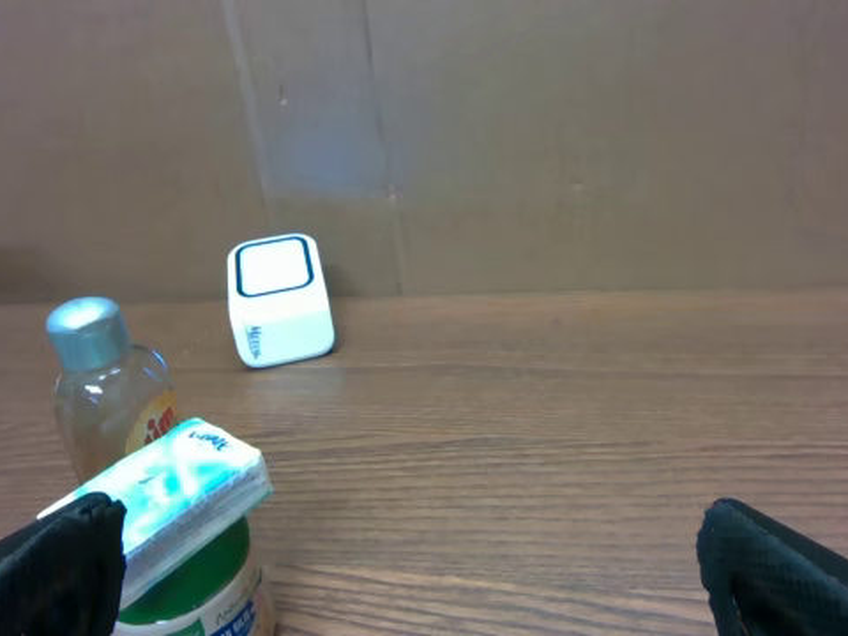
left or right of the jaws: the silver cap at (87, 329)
left

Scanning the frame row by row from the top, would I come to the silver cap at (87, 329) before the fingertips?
yes

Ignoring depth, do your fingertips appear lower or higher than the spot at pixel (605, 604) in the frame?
higher

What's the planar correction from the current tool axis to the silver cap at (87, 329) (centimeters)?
left by 15.3 cm, then down by 4.1 cm

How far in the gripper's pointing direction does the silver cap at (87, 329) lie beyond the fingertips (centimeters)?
15.7 cm

